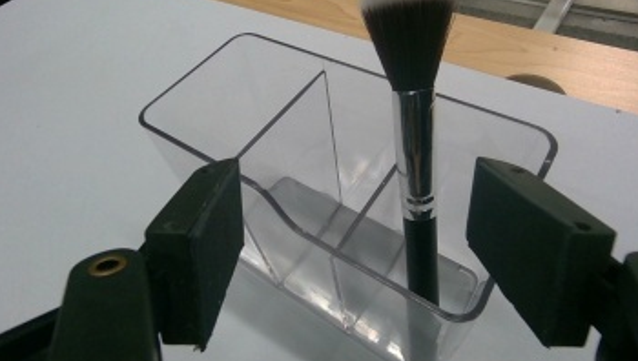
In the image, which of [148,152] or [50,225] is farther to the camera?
[148,152]

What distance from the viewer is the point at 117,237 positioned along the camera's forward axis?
23.4 centimetres

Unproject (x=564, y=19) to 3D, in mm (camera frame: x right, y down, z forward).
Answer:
(905, -596, 1431)

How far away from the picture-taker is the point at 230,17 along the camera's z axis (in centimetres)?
36.9

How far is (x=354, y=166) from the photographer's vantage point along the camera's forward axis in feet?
0.64

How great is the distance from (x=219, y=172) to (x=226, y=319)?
12.9 centimetres

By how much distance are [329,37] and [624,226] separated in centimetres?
24.6

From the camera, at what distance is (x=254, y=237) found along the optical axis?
6.26 inches

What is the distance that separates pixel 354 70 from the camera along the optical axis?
0.14 meters

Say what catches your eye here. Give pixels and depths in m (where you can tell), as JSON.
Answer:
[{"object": "makeup brush", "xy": [414, 123], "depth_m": 0.123}, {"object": "clear organizer", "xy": [254, 95]}]

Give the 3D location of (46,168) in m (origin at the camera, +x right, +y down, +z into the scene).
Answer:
(-0.191, -0.008, 0.276)

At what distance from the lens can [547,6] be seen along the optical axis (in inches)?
56.48

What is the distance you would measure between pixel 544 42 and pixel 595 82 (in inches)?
2.29

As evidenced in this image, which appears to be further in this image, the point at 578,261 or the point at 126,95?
the point at 126,95

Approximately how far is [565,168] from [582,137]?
0.093 feet

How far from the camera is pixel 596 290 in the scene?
6.8 centimetres

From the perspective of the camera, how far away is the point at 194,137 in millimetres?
165

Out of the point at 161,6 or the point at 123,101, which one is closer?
the point at 123,101
